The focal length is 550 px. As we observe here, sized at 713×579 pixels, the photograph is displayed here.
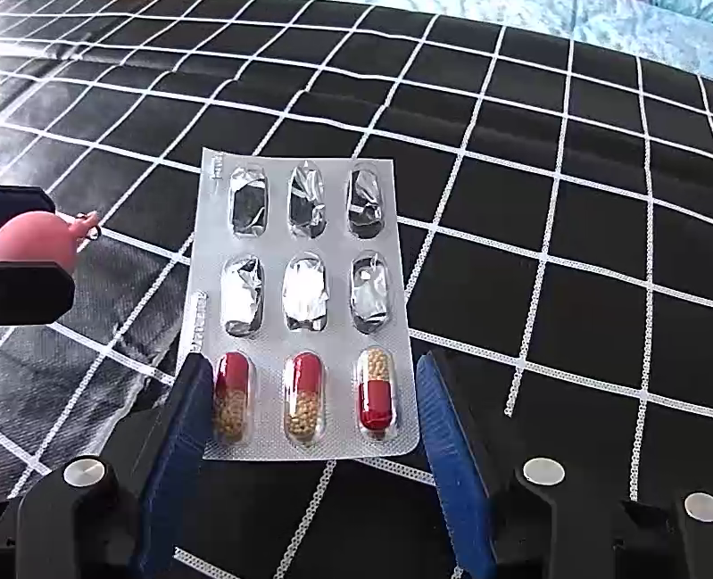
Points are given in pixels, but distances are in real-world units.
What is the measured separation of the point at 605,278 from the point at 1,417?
9.51 inches

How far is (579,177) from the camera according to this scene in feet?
0.793

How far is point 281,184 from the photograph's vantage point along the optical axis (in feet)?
0.515

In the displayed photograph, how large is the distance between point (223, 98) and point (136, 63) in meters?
0.092

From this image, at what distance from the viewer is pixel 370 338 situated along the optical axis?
134mm

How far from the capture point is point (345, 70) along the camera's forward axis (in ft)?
0.992

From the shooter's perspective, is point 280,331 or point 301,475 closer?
point 280,331

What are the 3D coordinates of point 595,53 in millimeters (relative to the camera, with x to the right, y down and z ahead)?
(160, -151, 313)

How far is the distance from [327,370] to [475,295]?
3.63 inches

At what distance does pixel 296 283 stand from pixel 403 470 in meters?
0.069

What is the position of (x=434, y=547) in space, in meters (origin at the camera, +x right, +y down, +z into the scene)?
(0.023, 0.076, 0.148)

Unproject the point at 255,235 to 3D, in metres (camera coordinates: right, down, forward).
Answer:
(-0.028, -0.015, 0.149)

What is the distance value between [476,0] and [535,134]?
0.956 meters

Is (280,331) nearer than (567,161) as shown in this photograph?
Yes

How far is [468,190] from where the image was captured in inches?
9.41

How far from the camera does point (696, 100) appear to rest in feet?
0.928

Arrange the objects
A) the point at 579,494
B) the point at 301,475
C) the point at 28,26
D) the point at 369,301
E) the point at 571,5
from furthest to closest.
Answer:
the point at 571,5, the point at 28,26, the point at 301,475, the point at 369,301, the point at 579,494

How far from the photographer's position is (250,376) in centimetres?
12.7

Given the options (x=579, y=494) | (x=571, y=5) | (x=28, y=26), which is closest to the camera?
(x=579, y=494)

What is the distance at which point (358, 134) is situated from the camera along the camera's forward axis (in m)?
0.265

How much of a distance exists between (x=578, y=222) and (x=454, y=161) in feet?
0.215

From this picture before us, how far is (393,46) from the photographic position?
318 mm

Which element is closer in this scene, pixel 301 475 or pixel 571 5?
pixel 301 475
